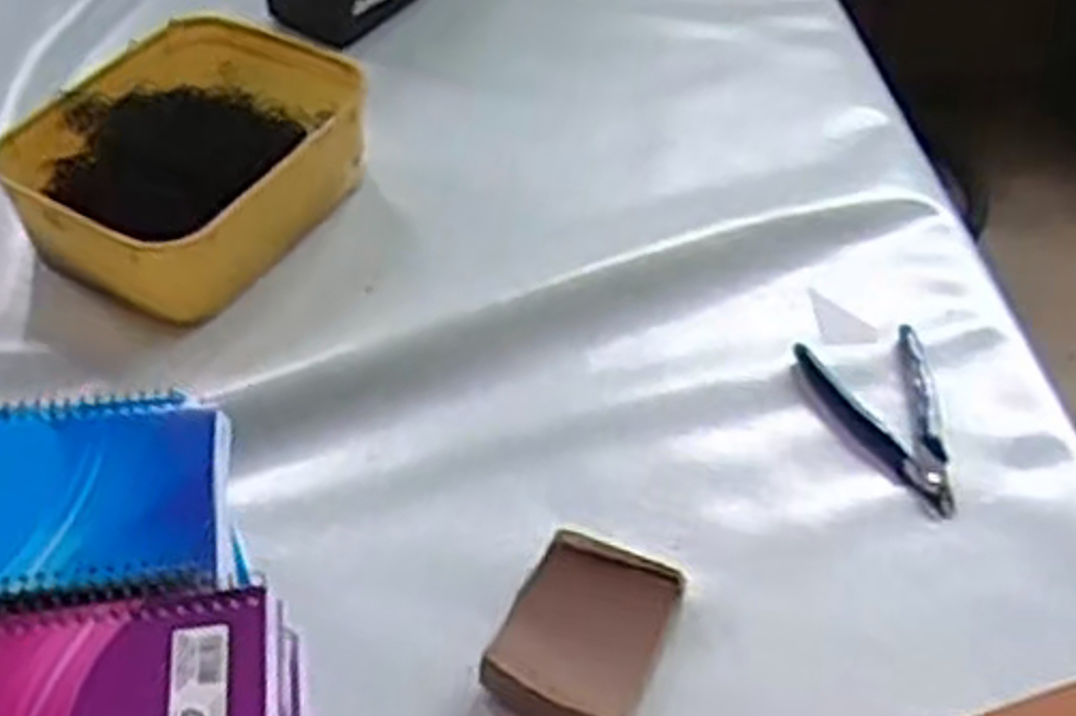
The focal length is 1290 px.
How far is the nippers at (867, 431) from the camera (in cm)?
66.8
